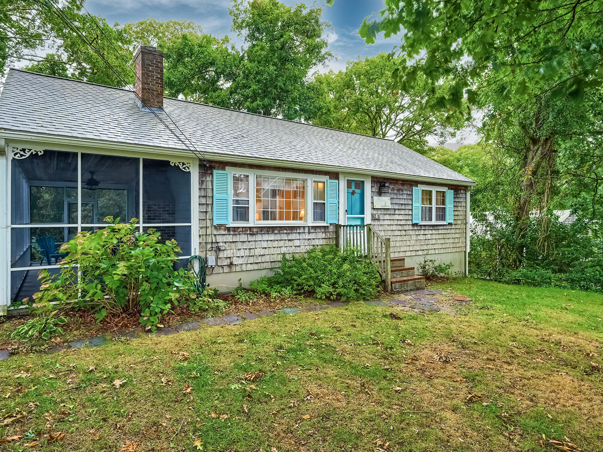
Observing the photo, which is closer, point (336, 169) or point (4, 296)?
point (4, 296)

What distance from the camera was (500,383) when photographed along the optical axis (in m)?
3.51

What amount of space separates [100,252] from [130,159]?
9.65ft

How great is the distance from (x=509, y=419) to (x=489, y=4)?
3.48 meters

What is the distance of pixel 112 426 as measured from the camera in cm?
261

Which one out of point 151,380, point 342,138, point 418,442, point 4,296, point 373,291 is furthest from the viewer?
point 342,138

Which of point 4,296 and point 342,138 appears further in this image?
point 342,138

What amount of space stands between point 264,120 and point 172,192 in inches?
163

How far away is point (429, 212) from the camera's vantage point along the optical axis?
1085 centimetres

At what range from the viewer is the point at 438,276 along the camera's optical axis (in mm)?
10388

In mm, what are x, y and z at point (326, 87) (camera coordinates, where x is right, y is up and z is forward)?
(1725, 9486, 22935)

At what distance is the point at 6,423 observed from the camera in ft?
8.48

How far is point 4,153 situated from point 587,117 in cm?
1274

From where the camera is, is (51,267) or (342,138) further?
(342,138)

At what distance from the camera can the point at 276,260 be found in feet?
25.7

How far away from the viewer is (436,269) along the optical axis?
34.0 feet

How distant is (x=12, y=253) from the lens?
6.22 metres

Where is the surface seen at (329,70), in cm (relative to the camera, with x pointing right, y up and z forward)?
(200, 1104, 2391)

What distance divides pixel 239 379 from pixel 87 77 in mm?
16562

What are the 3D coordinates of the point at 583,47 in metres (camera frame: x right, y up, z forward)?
(1.98, 1.25, 2.39)

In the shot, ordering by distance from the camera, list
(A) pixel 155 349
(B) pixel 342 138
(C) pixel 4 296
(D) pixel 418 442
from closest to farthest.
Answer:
(D) pixel 418 442
(A) pixel 155 349
(C) pixel 4 296
(B) pixel 342 138

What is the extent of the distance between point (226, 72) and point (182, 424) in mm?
18136

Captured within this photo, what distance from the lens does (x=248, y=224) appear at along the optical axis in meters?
7.38
